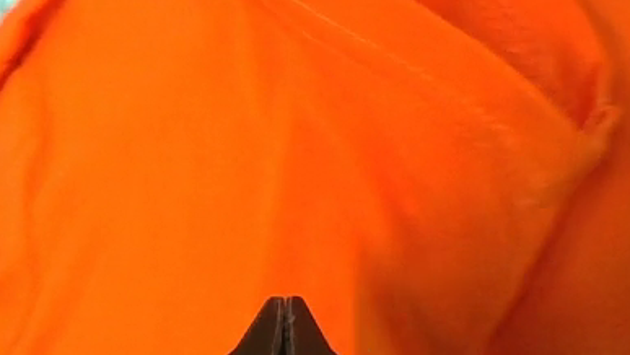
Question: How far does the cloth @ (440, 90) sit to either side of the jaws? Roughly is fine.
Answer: Right: 4 centimetres

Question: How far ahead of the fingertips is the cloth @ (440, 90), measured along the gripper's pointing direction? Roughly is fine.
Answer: 6 centimetres

